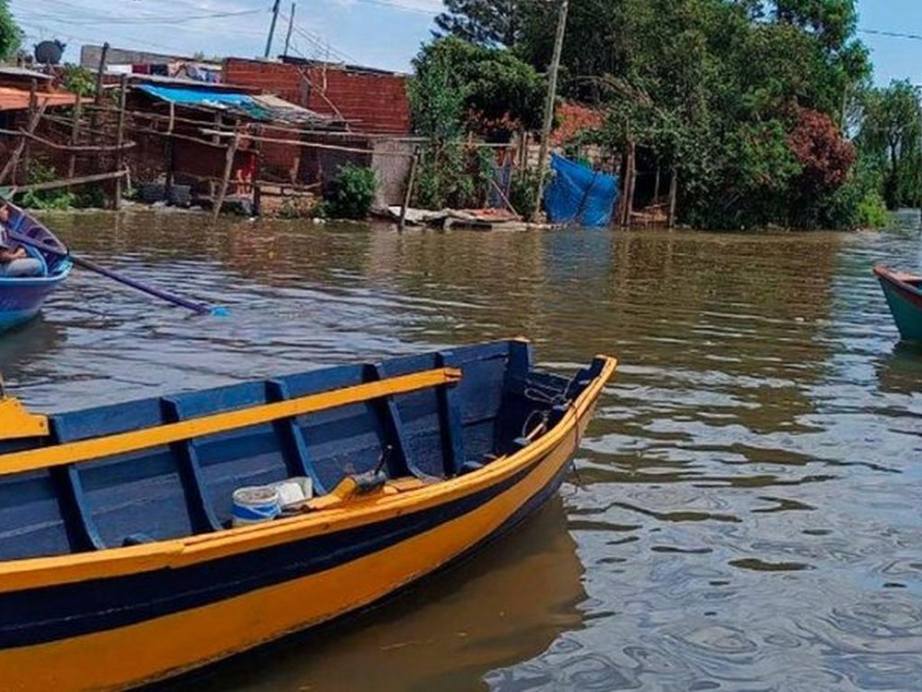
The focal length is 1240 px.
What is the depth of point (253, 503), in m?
5.582
